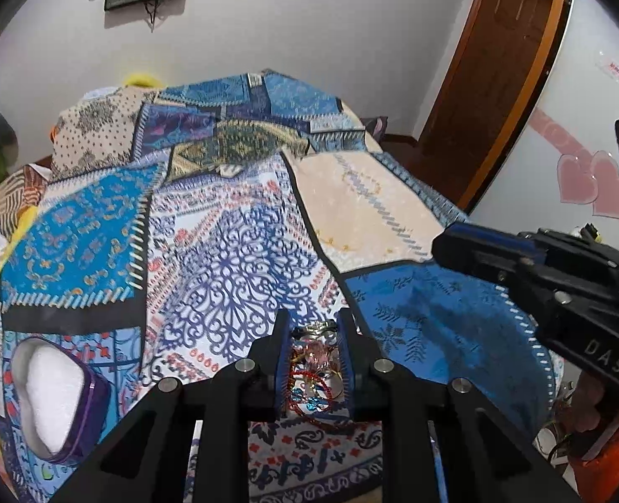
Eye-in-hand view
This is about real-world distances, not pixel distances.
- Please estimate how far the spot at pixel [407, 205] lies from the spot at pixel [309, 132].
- 33.0 cm
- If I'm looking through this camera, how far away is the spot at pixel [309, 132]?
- 52.6 cm
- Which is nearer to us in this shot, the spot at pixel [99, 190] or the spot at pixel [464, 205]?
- the spot at pixel [99, 190]
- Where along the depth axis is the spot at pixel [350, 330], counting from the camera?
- 10.1 cm
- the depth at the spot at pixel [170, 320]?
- 14.4 cm
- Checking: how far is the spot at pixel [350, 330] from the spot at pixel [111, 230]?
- 25.7 cm
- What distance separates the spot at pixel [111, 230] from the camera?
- 21.0 cm
